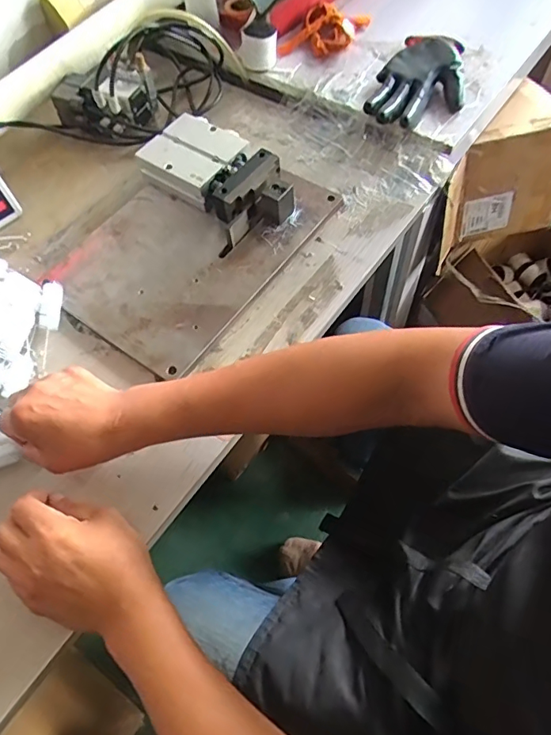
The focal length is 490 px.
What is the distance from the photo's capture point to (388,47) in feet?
2.358

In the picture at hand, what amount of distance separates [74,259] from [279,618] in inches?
19.30

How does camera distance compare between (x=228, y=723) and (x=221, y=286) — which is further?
(x=221, y=286)

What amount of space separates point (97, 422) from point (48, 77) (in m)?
0.567

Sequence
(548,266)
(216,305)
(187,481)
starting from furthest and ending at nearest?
(548,266) → (216,305) → (187,481)

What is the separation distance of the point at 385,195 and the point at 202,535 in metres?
0.843

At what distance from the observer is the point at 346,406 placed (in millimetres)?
379

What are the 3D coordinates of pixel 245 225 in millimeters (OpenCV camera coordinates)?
(-36, -167, 575)

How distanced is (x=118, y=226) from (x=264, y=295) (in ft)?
0.693

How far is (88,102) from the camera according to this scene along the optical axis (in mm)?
666

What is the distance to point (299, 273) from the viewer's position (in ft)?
1.881

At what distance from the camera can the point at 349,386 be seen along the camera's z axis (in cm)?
37.1

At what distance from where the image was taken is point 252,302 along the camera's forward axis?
0.552 m

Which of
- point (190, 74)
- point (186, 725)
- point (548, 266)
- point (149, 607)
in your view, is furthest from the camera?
point (548, 266)

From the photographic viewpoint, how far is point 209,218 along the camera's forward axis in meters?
0.607

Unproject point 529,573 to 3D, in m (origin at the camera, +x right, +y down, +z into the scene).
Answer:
(0.180, 0.146, 0.348)

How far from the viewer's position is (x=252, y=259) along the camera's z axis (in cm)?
57.1

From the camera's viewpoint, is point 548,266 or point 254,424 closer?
point 254,424

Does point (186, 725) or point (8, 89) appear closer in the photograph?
point (186, 725)

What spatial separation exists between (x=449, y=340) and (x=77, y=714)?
790mm

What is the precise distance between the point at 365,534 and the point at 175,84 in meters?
0.708

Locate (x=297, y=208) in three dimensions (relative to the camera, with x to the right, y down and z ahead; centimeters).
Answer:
(2.7, -19.5, 60.2)

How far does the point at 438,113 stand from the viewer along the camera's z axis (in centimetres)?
65.8
